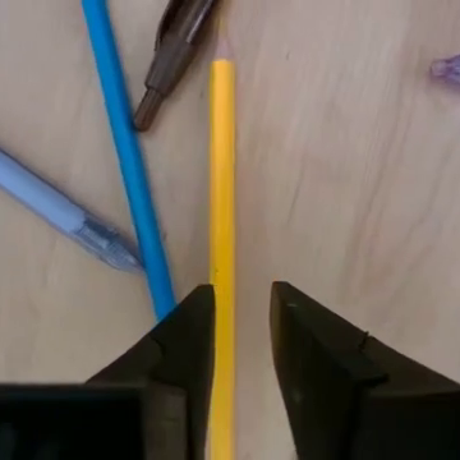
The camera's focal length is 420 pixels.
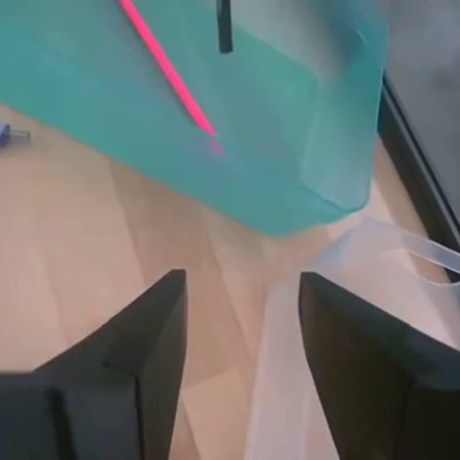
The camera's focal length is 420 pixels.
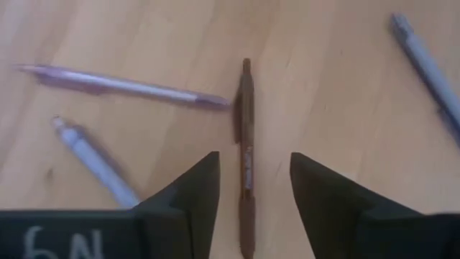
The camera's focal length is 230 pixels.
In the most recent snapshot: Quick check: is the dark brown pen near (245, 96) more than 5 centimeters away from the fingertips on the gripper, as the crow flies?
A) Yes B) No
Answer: A
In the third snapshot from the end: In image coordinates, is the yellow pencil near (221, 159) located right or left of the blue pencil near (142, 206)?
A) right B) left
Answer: A
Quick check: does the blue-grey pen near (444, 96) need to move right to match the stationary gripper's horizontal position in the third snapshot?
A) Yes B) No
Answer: B
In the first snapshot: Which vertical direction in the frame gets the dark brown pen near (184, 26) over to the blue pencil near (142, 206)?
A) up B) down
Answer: B
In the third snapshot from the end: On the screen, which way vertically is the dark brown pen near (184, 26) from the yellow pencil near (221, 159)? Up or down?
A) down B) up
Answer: B
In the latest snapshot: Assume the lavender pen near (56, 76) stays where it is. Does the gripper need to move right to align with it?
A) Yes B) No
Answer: B
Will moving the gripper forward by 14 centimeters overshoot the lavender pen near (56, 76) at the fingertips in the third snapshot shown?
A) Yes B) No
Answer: A
